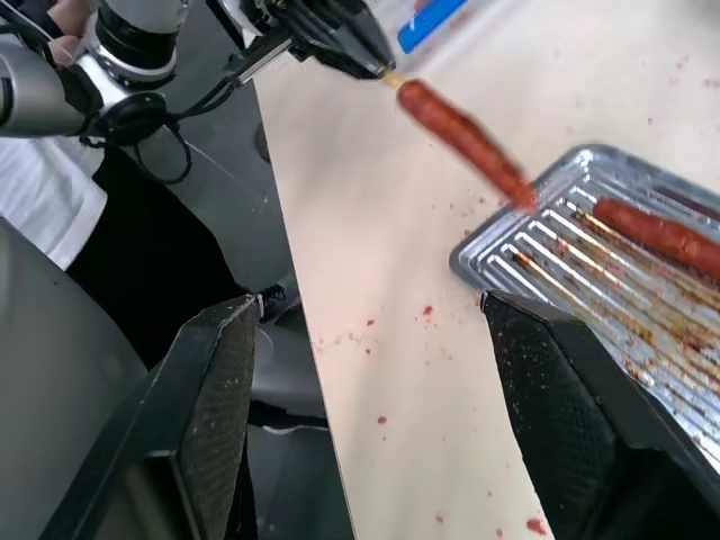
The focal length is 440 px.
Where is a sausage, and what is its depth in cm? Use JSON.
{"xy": [439, 117], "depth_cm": 19.8}
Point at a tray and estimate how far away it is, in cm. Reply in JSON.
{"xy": [650, 312], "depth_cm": 24.0}
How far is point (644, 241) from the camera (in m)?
0.256
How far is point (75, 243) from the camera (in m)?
0.544
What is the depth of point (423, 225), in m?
0.339
